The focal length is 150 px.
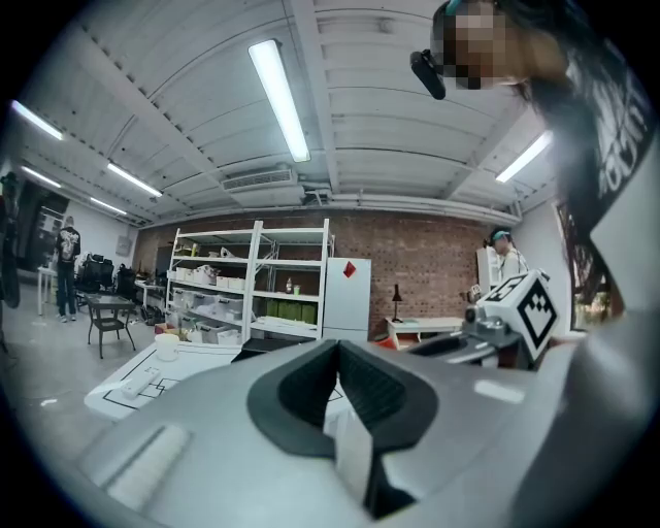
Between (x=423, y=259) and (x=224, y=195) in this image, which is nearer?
(x=423, y=259)

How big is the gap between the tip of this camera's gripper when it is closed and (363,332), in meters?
1.822

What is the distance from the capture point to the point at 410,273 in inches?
93.79

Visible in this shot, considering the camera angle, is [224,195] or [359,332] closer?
[359,332]

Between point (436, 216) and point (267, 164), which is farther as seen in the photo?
point (436, 216)

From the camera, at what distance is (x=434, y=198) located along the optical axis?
260.1 centimetres

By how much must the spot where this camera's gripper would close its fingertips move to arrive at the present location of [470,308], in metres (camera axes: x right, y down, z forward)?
(0.170, 0.005, 0.048)

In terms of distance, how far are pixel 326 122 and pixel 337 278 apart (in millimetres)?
1740

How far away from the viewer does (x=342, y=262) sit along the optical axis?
189.5 centimetres

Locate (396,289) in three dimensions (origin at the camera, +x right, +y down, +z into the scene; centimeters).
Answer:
(91.1, 36.7, 211.0)

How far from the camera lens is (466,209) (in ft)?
7.036

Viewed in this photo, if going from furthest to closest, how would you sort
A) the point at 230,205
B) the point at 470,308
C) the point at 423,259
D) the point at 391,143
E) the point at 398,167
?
the point at 230,205 > the point at 423,259 > the point at 398,167 > the point at 391,143 > the point at 470,308

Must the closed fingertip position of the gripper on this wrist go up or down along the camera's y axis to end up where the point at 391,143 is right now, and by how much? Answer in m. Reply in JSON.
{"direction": "up", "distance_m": 1.583}

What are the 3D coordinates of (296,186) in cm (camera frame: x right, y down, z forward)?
(-55.5, -119.7, 222.7)

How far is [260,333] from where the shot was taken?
2.301 meters

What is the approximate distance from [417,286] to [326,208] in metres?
2.041

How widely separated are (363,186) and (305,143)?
58.50 inches

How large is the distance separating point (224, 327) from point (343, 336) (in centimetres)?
170.0

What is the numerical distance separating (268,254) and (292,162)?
4.995ft

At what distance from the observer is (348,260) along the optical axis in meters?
1.892

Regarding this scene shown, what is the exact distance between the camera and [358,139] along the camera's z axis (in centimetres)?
163.4

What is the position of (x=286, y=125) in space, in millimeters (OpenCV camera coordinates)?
(-419, -1253, 1103)

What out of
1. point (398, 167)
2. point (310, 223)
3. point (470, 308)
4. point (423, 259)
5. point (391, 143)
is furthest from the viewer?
point (310, 223)

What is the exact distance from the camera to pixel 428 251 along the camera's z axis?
2.416m

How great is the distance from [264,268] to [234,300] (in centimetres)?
86.1

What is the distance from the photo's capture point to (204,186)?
8.040 ft

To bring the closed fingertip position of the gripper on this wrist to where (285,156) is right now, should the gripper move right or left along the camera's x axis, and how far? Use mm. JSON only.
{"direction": "left", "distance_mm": 616}
